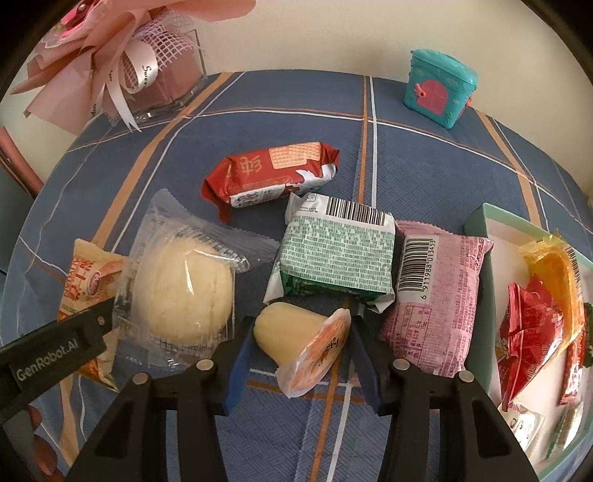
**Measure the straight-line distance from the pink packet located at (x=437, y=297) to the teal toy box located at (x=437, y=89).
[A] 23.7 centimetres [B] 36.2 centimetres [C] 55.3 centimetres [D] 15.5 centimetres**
A

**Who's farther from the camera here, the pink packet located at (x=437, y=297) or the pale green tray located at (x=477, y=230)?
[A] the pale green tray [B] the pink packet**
A

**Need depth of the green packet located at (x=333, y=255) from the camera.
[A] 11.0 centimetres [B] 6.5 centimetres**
A

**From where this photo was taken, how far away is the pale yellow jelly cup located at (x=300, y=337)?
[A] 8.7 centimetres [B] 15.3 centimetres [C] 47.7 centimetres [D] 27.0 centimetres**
A

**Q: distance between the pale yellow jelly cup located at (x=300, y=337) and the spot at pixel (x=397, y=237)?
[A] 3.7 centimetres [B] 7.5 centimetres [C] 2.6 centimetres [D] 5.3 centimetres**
B

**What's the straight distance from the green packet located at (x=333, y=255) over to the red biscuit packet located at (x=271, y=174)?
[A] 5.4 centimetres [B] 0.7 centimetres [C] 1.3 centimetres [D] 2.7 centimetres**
A

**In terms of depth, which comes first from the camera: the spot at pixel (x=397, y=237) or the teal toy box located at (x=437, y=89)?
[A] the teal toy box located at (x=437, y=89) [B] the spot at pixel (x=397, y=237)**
B

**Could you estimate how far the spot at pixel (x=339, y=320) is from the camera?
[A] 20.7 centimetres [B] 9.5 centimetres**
B

